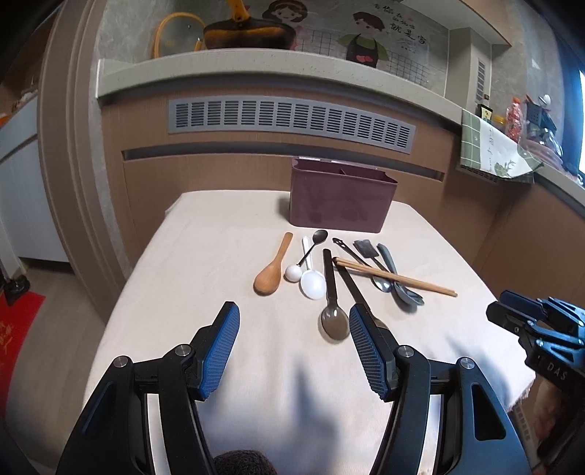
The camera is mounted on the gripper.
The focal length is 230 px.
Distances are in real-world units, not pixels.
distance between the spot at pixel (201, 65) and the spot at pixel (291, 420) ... 563mm
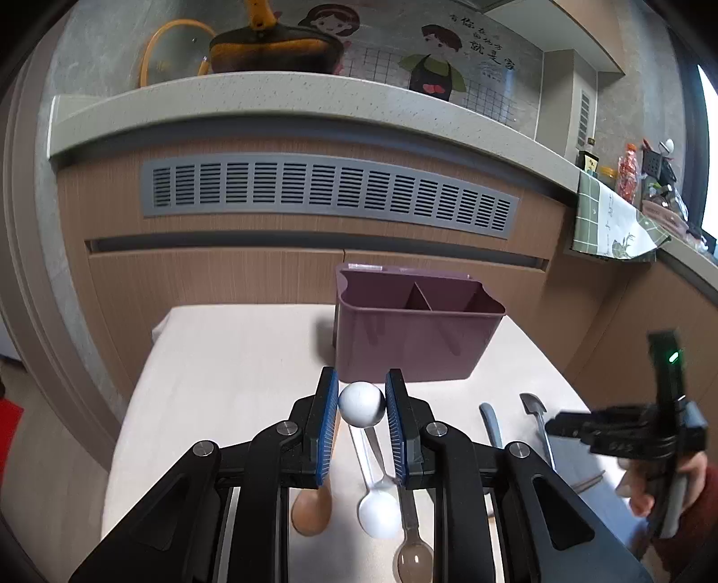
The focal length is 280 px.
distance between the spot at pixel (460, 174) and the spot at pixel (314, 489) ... 432mm
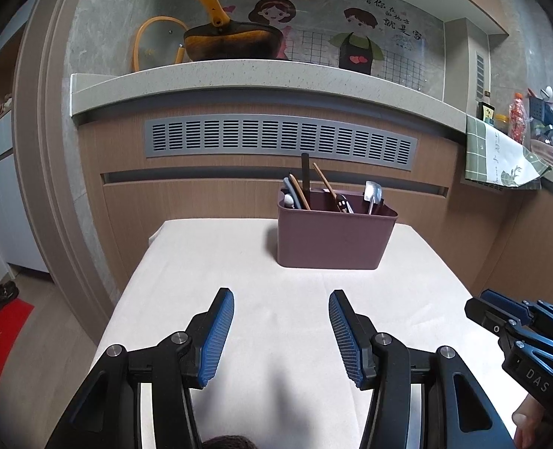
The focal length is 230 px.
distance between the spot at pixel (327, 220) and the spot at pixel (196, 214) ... 300mm
